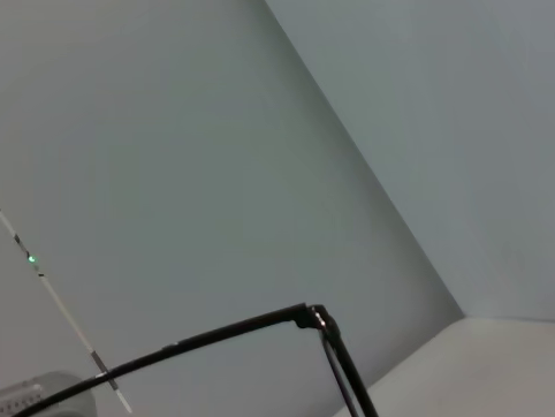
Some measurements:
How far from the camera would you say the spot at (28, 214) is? 67.9 cm
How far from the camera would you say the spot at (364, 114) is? 78.1 cm
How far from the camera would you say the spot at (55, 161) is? 69.2 cm
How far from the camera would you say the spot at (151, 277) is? 72.2 cm
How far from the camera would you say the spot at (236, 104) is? 77.0 cm
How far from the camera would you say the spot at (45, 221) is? 68.5 cm
